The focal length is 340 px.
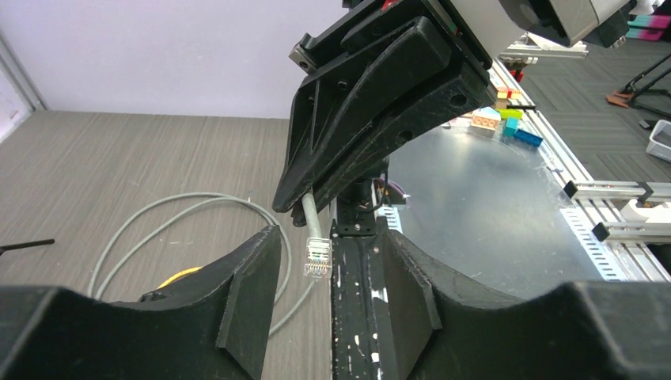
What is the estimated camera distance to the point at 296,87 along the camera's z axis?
826 millimetres

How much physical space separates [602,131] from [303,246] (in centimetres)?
273.9

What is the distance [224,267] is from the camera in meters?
0.093

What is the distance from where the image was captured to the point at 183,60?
0.772 metres

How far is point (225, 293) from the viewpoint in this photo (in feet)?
0.248

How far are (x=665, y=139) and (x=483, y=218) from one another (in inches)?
99.21

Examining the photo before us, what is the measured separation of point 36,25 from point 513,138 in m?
1.109

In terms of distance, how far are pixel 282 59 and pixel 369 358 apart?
0.637 m

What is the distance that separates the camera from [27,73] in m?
0.781

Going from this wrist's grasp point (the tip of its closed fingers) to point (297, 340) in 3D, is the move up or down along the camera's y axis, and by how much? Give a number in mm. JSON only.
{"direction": "down", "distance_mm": 191}

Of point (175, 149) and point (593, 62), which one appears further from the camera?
point (593, 62)

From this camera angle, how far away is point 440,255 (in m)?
0.595

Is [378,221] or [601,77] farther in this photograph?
[601,77]

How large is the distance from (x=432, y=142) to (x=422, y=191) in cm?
17.3

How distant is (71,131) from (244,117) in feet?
1.274

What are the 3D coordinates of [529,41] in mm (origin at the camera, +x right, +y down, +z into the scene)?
(713, -552, 1240)

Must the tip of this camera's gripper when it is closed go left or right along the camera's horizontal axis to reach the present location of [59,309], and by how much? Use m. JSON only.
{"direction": "left", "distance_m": 0.025}

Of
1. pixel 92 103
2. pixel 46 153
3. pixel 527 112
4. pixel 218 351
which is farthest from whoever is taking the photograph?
pixel 527 112

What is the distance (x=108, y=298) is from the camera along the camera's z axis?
506mm

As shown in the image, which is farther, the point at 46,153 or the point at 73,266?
the point at 46,153

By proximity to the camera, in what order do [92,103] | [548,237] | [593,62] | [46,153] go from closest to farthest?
[548,237] → [46,153] → [92,103] → [593,62]

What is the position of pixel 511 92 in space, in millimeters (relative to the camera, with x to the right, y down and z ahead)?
(492, -279, 946)

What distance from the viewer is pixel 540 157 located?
809 mm

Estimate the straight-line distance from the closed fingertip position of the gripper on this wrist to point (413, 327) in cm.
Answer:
7.0

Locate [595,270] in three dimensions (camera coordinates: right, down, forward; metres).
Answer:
(0.458, 0.137, 0.595)

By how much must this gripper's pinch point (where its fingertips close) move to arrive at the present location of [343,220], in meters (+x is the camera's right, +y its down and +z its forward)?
(0.017, 0.034, 0.481)

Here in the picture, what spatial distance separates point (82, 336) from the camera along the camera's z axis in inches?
1.45
